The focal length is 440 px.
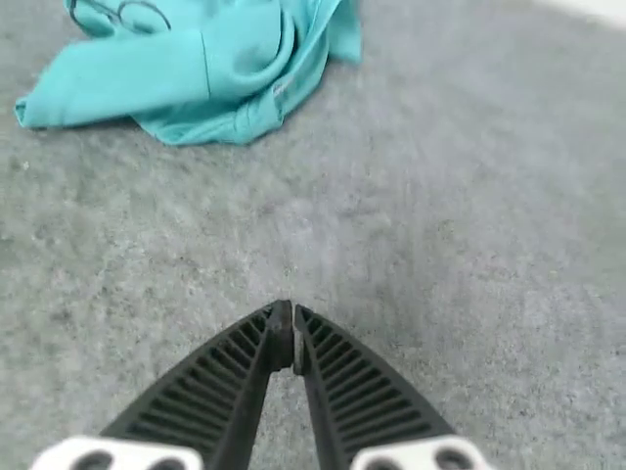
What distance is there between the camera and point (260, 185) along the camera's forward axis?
0.254 m

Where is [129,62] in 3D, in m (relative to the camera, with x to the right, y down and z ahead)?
(-0.111, -0.100, 0.255)

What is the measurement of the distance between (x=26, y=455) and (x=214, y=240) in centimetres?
12.4

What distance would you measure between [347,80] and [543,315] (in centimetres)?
19.6

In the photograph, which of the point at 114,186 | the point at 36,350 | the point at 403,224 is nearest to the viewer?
the point at 36,350

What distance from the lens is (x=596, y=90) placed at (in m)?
0.355

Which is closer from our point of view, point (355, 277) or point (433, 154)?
point (355, 277)

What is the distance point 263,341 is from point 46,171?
0.595ft

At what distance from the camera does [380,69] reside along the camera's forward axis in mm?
308

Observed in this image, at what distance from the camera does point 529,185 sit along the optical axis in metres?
0.304

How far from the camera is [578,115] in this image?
0.340 metres

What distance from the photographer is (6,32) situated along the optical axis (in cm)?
24.8

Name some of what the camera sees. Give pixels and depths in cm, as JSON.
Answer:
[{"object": "teal shirt", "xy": [197, 69], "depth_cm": 26.9}]

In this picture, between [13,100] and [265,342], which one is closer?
[265,342]

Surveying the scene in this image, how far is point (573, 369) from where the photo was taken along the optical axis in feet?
0.869

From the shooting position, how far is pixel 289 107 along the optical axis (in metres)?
0.278

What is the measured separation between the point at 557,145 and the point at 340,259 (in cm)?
19.4

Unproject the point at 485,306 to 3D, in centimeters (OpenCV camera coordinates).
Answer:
(9.7, 4.3, 26.4)
